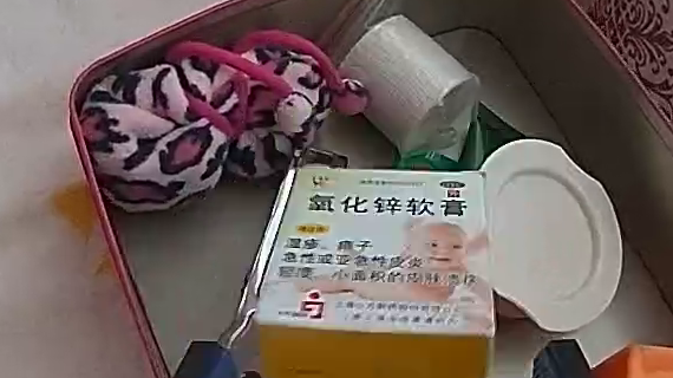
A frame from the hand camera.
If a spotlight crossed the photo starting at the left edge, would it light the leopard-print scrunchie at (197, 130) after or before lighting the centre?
before

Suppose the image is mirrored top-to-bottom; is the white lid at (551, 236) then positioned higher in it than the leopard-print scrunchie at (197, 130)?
yes

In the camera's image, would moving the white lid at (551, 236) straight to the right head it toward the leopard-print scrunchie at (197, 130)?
no

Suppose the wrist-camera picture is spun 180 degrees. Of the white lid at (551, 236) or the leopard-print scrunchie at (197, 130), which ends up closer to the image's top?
the white lid

